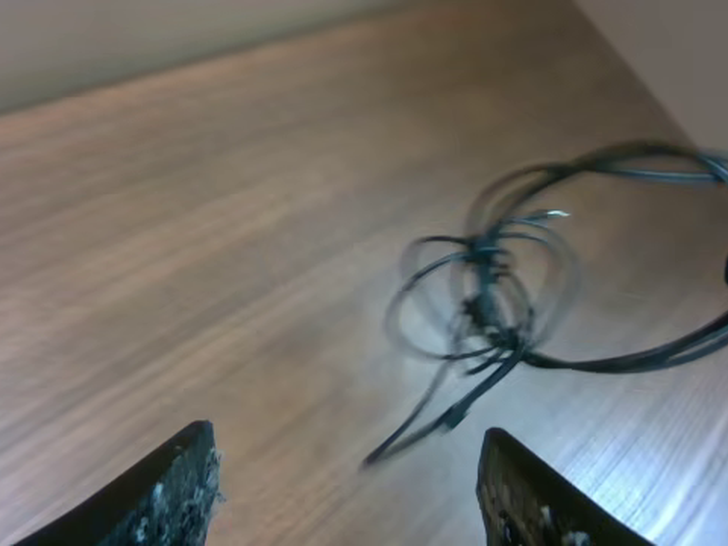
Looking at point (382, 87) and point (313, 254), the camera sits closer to point (313, 254).
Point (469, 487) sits 41 centimeters from the camera.
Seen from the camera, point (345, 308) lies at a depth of 43 centimeters.
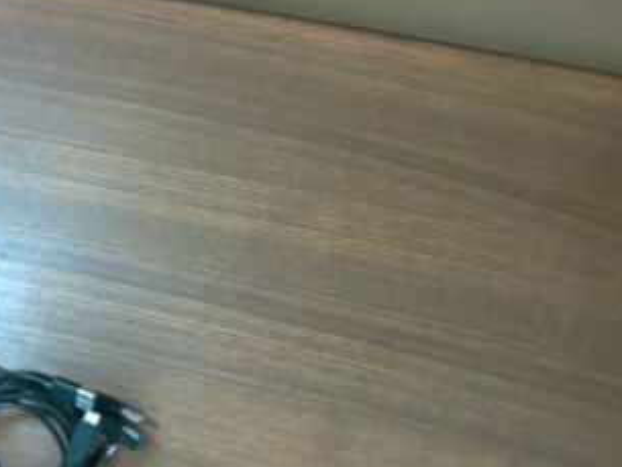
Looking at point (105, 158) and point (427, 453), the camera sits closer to point (427, 453).
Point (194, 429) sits 41 centimeters from the camera.
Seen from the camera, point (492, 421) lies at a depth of 41 centimeters.
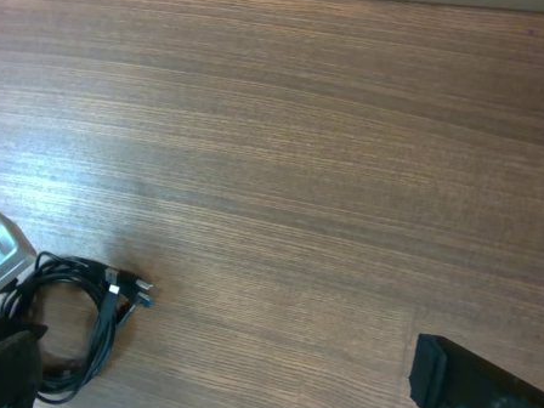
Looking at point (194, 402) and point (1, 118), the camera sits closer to point (194, 402).
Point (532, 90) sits 37 centimeters from the camera.
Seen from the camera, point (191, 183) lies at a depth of 37 centimeters.
